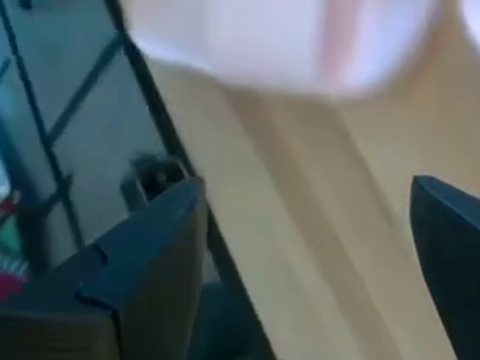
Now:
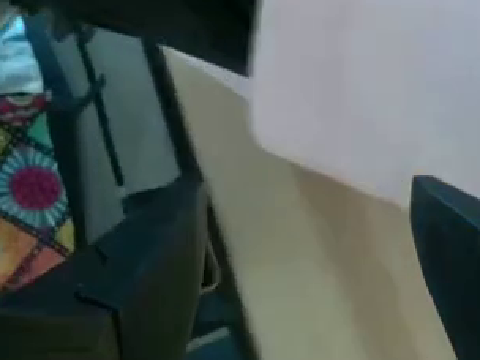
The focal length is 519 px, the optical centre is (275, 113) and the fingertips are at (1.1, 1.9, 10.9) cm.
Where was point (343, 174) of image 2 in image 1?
[255, 74]
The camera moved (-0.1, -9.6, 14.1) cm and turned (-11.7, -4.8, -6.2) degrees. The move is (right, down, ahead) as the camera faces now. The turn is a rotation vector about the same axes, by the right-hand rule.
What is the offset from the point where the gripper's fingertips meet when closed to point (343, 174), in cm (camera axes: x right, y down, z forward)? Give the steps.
Match in image 1: (255, 74)
Lens distortion: small
Without the rotation = (255, 74) rotated by (11.7, 4.8, 6.2) degrees = (309, -35)
Parallax in y = -35 − 174 = -209 px
Pixels from centre = -35 − 113 = -148 px
Depth = (focal length × move down − pixels from centre × move ahead) ÷ parallax = (519 × (-9.6) − (-148) × 14.1) ÷ (-209) = (-4982.4 − (-2086.8)) ÷ (-209) = -2895.6 ÷ (-209) = 13.9 cm
Right of the camera = (x − centre x) × depth ÷ focal length = (343 − 275) × 13.9 ÷ 519 = 1.8 cm
Down from the camera = (y − centre y) × depth ÷ focal length = (174 − 113) × 13.9 ÷ 519 = 1.6 cm
From the fingertips = (right, down, depth) − fingertips = (1.8, 1.6, 13.9) − (1.1, 1.9, 10.9) = (0.7, -0.3, 3.0) cm
Would closing now pinch that exact spot? no
